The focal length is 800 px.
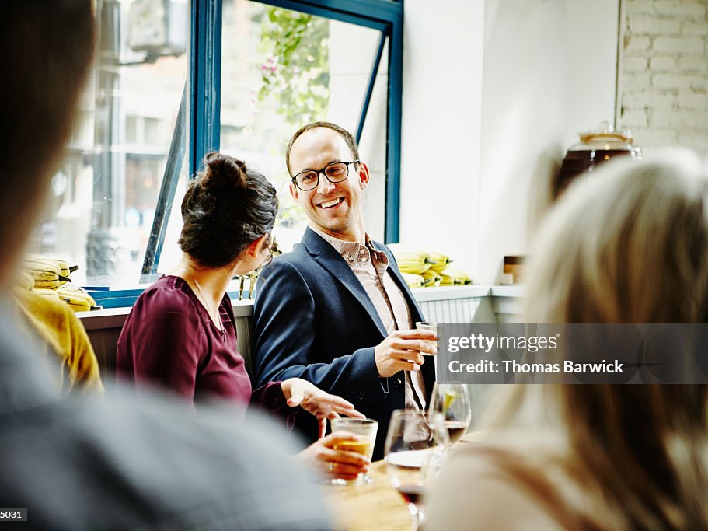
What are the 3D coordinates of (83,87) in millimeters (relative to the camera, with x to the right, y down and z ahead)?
(-114, -75, 338)

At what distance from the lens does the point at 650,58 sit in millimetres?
4361

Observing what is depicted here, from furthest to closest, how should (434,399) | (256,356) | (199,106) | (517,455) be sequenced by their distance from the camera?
(199,106) → (256,356) → (434,399) → (517,455)

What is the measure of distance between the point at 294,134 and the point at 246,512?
243 cm

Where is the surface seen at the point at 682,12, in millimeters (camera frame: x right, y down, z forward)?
(1810, -1395, 4383)

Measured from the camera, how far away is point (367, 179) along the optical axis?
2.79m

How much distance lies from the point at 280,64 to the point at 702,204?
112 inches

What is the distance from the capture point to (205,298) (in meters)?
2.02

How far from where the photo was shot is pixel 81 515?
0.32 m

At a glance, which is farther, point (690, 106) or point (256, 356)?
point (690, 106)

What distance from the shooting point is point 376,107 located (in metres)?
3.93

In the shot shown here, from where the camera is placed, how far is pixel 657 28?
171 inches

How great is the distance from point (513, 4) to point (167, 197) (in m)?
1.96

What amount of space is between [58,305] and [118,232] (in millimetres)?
1069

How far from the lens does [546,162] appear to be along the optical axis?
4.11m

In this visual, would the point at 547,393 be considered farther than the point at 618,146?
No

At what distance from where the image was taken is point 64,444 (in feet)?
1.07

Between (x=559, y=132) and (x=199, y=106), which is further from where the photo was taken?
(x=559, y=132)

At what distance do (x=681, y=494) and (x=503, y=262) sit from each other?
126 inches

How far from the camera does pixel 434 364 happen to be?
248cm

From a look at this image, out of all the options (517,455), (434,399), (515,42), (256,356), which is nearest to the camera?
(517,455)

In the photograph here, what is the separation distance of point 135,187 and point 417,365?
4.38 feet

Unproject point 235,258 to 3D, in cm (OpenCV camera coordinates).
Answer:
(-30, -2, 203)
